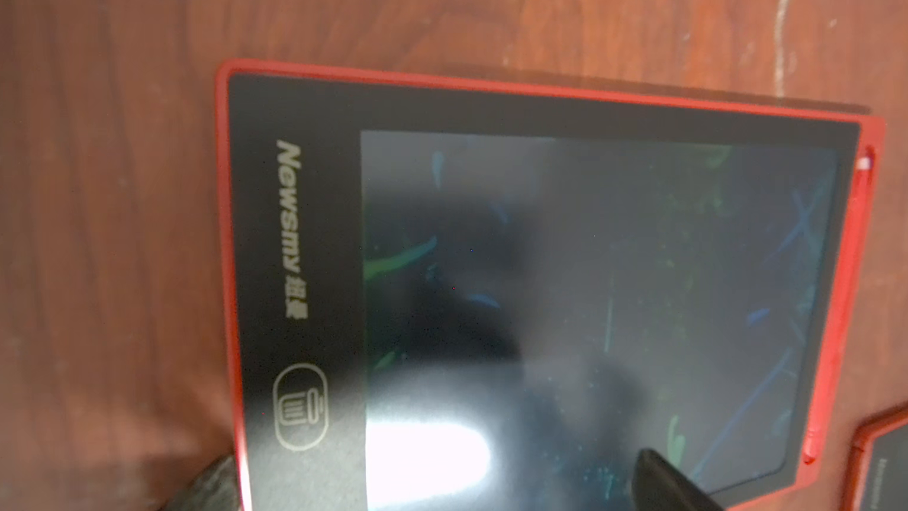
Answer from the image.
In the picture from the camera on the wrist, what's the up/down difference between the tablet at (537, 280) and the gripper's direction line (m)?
0.031 up
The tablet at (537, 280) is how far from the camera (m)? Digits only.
0.104
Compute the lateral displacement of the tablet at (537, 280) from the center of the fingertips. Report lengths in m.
0.025 right
